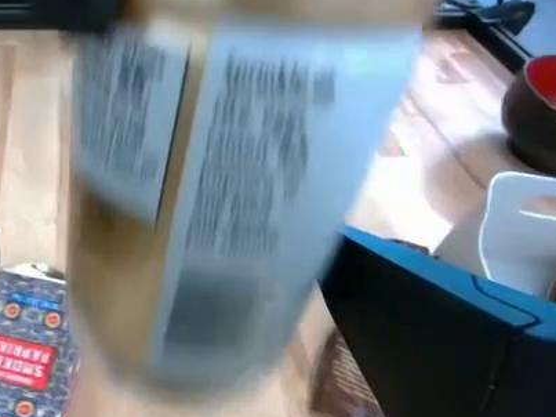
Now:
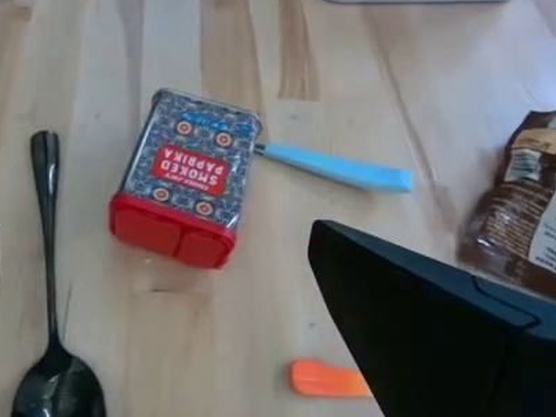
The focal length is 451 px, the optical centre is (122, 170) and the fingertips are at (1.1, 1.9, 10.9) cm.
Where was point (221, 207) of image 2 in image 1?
[44, 404]
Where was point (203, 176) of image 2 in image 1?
[28, 367]
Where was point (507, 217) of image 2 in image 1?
[351, 363]
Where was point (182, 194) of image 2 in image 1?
[3, 393]
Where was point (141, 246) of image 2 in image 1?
out of view
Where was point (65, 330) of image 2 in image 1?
out of view
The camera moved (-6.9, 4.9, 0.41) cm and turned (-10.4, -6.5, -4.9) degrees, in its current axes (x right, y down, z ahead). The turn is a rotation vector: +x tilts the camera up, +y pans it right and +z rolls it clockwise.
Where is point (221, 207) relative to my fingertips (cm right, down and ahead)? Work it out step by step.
Same point in image 1: (44, 404)
Lens distortion: small
Corrected for the turn = (44, 404) rotated by (10.4, 6.5, 4.9) degrees = (85, 301)
Disparity in x = 85 - 221 = -136 px
Pixels from centre = 85 - 122 = -37 px
Depth = (focal length × move right - pixels from centre × move ahead) / disparity = (451 × (-6.9) - (-37) × 0.41) / (-136) = (-3111.9 - (-15.17)) / (-136) = -3096.73 / (-136) = 22.8 cm
Right of the camera = (x - centre x) × depth / focal length = (221 - 122) × 22.8 / 451 = 5.0 cm
Down from the camera = (y - centre y) × depth / focal length = (207 - 170) × 22.8 / 451 = 1.9 cm
Offset = (right, down, depth) - fingertips = (5.0, 1.9, 22.8) - (1.1, 1.9, 10.9) = (3.9, 0.0, 11.9) cm
Would the fingertips close on that exact spot? no
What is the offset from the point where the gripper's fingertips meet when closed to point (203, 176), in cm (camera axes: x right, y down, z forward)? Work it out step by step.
Same point in image 1: (28, 367)
Lens distortion: small
Corrected for the turn = (28, 367) rotated by (10.4, 6.5, 4.9) degrees = (72, 267)
Disparity in x = 72 - 203 = -131 px
Pixels from centre = 72 - 122 = -50 px
Depth = (focal length × move right - pixels from centre × move ahead) / disparity = (451 × (-6.9) - (-50) × 0.41) / (-131) = (-3111.9 - (-20.5)) / (-131) = -3091.4 / (-131) = 23.6 cm
Right of the camera = (x - centre x) × depth / focal length = (203 - 122) × 23.6 / 451 = 4.2 cm
Down from the camera = (y - centre y) × depth / focal length = (176 - 170) × 23.6 / 451 = 0.3 cm
Offset = (right, down, depth) - fingertips = (4.2, 0.3, 23.6) - (1.1, 1.9, 10.9) = (3.1, -1.6, 12.7) cm
Would the fingertips close on that exact spot? no
